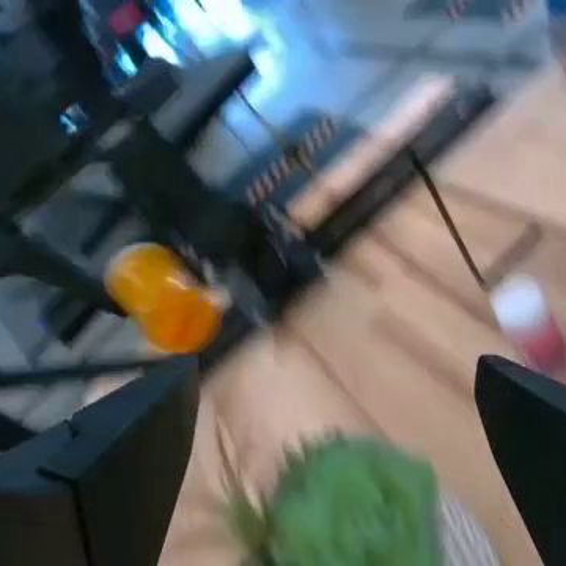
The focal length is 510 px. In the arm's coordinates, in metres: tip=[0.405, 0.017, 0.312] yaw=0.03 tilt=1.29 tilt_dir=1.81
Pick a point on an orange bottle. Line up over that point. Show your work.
Orange bottle: at (153, 288)
Going straight down, the gripper lands: below the image
Error right in the image ≈ -0.129 m
Error up in the image ≈ 0.142 m
Image right, in the arm's axes = (cos(yaw), sin(yaw)) = (cos(0.03), sin(0.03)) = (1.000, 0.030)
Image up, in the arm's axes = (-sin(yaw), cos(yaw)) = (-0.030, 1.000)
Move = error right × image right + error up × image up = -0.129 × (1.000, 0.030) + 0.142 × (-0.030, 1.000) = (-0.133, 0.138) m
Target = tip + move = (0.405, 0.017) + (-0.133, 0.138) = (0.272, 0.155) m
Distance to move = √((-0.133)² + 0.138²) = 0.192 m
Already lined up (within 0.02 m)? 0.192 ≥ 0.02, so no
